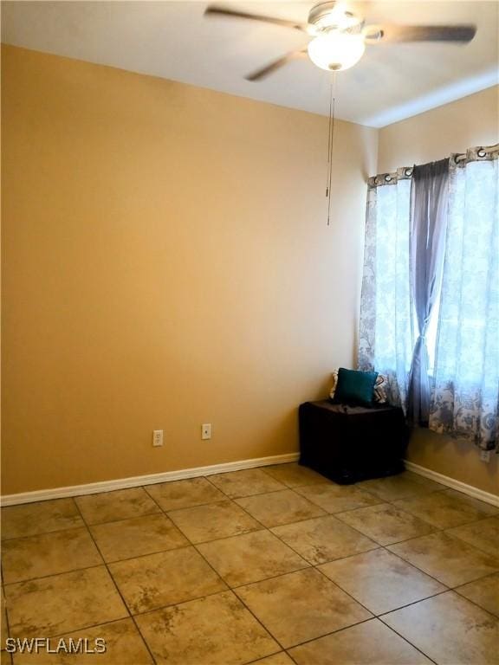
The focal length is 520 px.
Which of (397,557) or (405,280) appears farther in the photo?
(405,280)

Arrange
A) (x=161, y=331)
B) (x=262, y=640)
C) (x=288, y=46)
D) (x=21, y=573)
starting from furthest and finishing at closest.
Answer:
(x=161, y=331), (x=288, y=46), (x=21, y=573), (x=262, y=640)

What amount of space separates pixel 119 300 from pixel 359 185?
7.31 ft

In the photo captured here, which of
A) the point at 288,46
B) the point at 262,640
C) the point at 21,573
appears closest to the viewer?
the point at 262,640

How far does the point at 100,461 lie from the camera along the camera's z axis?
3.48 metres

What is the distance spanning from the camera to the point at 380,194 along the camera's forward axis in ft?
13.8

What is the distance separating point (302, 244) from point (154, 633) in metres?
2.90

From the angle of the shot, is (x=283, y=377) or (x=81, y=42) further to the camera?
(x=283, y=377)

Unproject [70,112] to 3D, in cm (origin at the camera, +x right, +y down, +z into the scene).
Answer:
(-111, -137, 322)

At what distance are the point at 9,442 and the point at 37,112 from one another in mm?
2013

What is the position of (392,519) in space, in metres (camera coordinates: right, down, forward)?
(0.88, 1.16, 3.23)

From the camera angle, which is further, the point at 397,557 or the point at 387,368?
the point at 387,368

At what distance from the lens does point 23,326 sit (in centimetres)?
318

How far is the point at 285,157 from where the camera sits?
3.99 metres

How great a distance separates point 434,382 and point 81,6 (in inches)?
124

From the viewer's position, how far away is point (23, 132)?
122 inches

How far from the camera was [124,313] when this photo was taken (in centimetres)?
347

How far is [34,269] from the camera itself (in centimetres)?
318

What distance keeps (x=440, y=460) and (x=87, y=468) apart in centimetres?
253

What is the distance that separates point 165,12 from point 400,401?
9.87 feet

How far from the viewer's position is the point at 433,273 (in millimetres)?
3723

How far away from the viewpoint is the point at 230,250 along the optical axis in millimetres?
3812

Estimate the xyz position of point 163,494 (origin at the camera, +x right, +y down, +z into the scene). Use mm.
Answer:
(-576, 1085, 3473)
